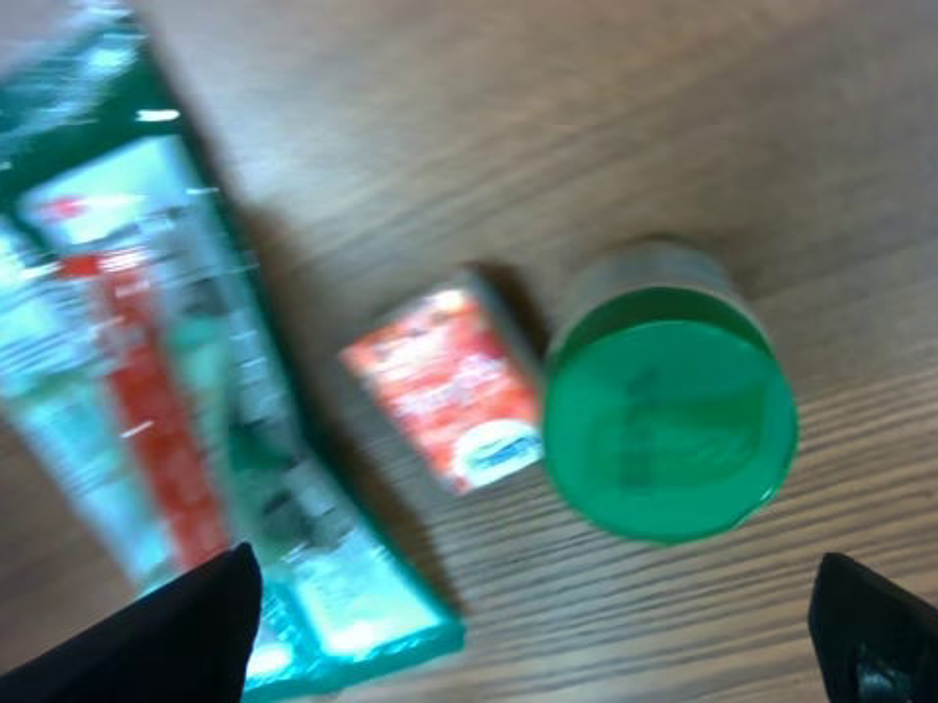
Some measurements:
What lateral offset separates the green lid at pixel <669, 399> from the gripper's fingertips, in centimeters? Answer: I'd say 3.3 cm to the right.
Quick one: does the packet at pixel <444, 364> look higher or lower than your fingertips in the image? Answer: The packet at pixel <444, 364> is higher in the image.
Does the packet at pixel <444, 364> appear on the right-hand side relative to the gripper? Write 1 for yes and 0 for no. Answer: 0
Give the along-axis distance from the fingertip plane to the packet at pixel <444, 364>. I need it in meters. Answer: 0.128 m or so.
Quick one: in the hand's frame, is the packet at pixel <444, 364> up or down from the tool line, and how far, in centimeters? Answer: Shift 2.6 cm down.
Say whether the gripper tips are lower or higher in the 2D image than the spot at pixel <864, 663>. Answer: In the 2D image, the gripper tips appear higher than the spot at pixel <864, 663>.
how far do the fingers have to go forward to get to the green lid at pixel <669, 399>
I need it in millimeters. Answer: It's 64 mm.
